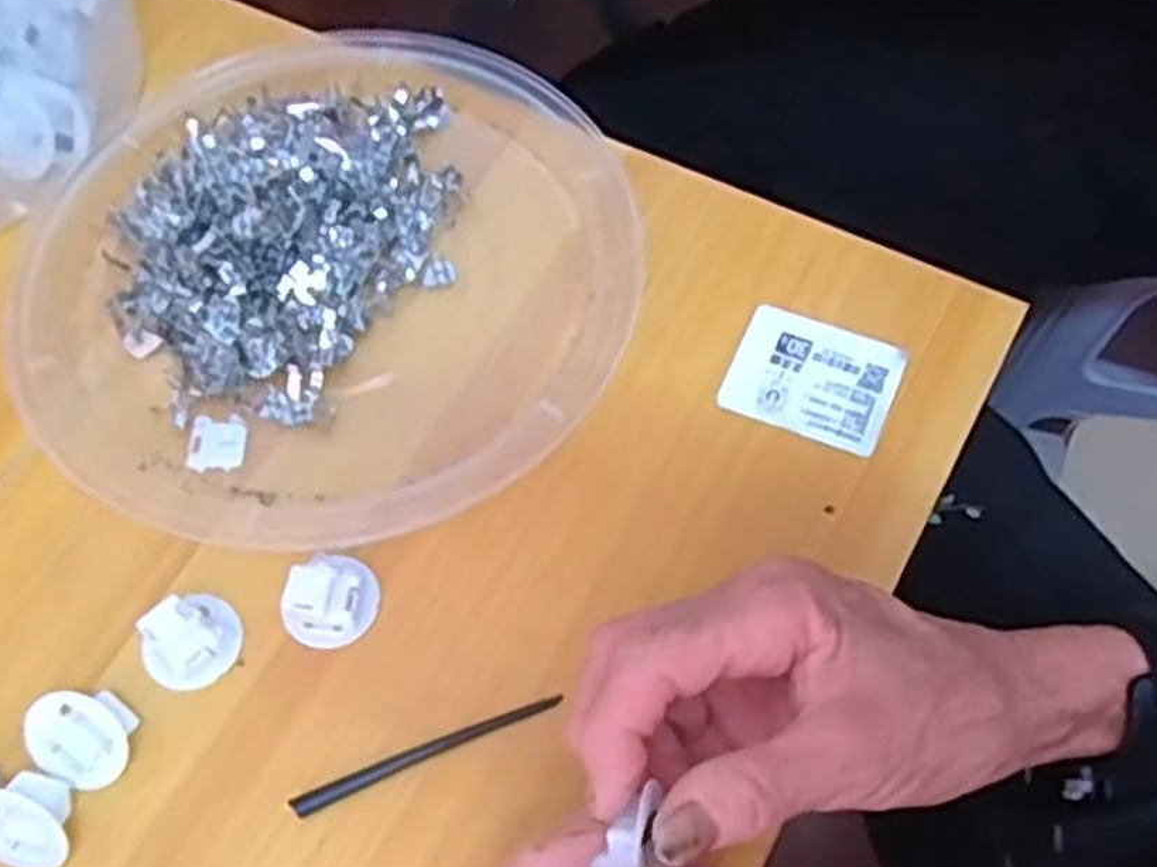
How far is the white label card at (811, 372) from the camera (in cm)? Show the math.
Opposite edges: (734, 352), (891, 408)
True span across the line of sight ≈ 6.1 cm
Apparent span = √((891 - 734)² + (408 - 352)²) = 167 px
Focal length ≈ 1040 px
Distance = focal length · true span / apparent span = 1040 · 6.1 / 167 = 38.0 cm
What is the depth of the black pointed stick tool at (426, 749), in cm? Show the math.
Opposite edges: (291, 812), (559, 693)
True span across the line of sight ≈ 9.3 cm
Apparent span = √((559 - 291)² + (812 - 693)²) = 293 px
Distance = focal length · true span / apparent span = 1040 · 9.3 / 293 = 33.0 cm
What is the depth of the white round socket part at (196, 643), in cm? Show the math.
Opposite edges: (137, 643), (243, 643)
True span across the line of sight ≈ 3.5 cm
Apparent span = 243 - 137 = 106 px
Distance = focal length · true span / apparent span = 1040 · 3.5 / 106 = 34.3 cm
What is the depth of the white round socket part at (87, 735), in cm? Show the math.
Opposite edges: (22, 723), (139, 723)
True span across the line of sight ≈ 3.6 cm
Apparent span = 139 - 22 = 117 px
Distance = focal length · true span / apparent span = 1040 · 3.6 / 117 = 32.0 cm
